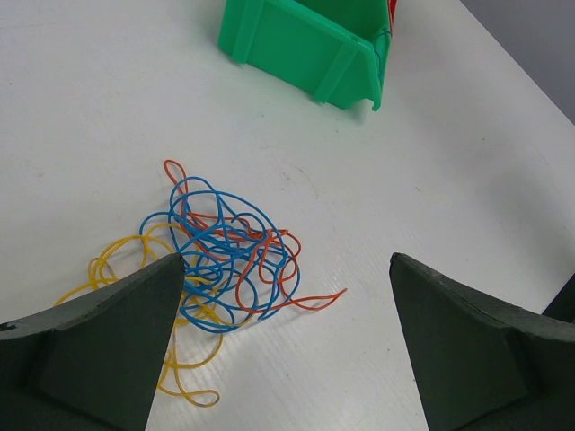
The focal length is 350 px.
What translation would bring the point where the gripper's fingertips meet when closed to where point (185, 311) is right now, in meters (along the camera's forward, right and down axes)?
(0.077, -0.066, 0.041)

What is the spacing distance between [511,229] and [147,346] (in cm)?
39.8

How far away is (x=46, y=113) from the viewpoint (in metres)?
0.259

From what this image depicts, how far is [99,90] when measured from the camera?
28.2 centimetres

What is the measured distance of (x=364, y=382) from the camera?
9.95 inches

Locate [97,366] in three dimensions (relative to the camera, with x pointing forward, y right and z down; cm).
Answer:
(8.3, -4.6, 3.5)

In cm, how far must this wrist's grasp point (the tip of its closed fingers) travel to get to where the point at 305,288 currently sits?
12.5

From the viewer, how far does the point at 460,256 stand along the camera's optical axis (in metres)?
0.339

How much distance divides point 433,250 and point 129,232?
0.261 meters

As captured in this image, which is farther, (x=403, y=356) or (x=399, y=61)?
(x=399, y=61)

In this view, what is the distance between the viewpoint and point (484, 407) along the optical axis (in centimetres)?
7.7

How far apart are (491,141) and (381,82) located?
0.197 metres

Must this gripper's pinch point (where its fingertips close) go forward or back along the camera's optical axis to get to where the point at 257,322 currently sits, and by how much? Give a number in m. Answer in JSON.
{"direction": "forward", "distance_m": 0.095}

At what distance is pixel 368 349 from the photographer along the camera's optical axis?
265mm

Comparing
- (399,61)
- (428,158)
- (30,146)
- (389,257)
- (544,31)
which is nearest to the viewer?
(30,146)

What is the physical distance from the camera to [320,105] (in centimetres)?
36.4

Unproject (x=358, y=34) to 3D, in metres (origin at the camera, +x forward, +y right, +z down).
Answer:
(0.399, 0.079, -0.213)

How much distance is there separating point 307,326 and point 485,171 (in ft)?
0.985

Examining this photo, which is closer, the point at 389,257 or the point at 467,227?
the point at 389,257

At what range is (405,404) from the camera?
0.840 ft

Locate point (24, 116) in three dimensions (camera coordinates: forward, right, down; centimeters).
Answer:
(25.2, -19.2, -7.6)

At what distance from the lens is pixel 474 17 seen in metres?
0.629

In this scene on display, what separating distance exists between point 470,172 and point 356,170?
154 mm

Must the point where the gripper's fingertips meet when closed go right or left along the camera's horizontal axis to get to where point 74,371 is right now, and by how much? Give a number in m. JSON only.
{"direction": "left", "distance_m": 0.044}

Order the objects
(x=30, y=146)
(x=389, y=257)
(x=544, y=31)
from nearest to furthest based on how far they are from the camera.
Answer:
(x=30, y=146) → (x=389, y=257) → (x=544, y=31)

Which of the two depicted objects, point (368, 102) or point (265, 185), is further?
point (368, 102)

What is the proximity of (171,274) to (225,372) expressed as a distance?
0.387ft
